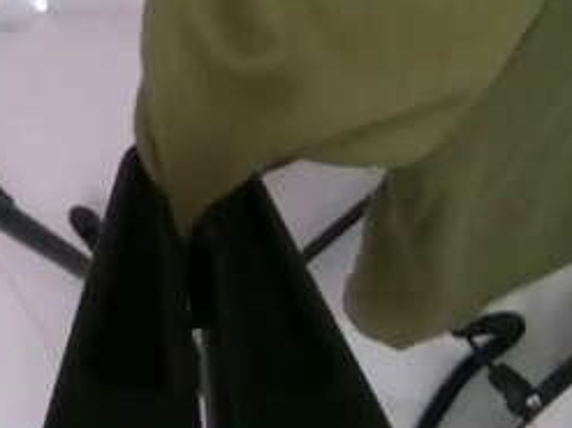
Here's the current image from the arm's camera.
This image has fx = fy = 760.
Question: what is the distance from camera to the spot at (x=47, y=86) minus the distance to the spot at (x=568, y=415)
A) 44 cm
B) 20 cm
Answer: A

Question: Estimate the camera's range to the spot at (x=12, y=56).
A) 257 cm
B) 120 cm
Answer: B

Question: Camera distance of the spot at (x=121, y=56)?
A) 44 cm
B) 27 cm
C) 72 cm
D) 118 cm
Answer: D

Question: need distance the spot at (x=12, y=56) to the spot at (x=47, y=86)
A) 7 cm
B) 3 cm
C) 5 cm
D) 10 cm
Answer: D

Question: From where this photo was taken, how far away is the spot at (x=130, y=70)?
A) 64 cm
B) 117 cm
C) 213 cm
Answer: B

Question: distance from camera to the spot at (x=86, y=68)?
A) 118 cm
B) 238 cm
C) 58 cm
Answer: A

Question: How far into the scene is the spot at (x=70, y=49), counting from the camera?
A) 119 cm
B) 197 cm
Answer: A

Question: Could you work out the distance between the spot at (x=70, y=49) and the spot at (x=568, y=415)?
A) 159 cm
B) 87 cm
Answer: B

